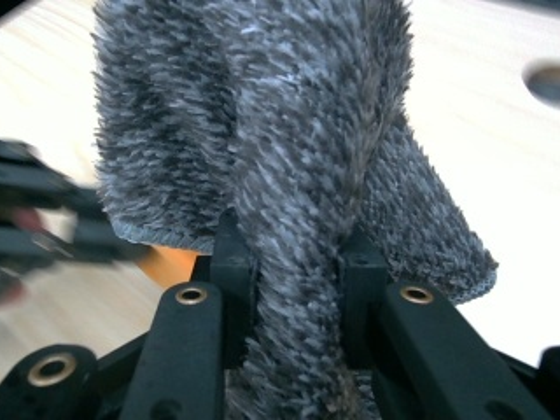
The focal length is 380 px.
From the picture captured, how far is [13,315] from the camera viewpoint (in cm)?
24.3

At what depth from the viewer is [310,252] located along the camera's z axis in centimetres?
7.7

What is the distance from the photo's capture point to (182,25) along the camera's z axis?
0.081 metres

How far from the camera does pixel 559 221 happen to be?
25.8 cm

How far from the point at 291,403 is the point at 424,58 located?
0.343 metres

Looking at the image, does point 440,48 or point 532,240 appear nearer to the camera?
point 532,240

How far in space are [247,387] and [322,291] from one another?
0.086 feet

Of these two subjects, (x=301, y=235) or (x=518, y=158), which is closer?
(x=301, y=235)

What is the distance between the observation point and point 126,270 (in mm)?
257

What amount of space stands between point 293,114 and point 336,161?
0.013m

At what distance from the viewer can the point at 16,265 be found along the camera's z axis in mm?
151

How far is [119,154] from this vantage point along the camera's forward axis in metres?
0.095

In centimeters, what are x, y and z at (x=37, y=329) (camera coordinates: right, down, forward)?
(-16.0, 7.9, 23.8)

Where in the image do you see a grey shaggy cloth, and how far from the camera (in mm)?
(273, 149), 76 mm

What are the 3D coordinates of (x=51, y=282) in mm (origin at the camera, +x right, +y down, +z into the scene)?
(-161, 51, 255)

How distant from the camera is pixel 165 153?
0.311ft

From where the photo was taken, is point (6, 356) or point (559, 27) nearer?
point (6, 356)
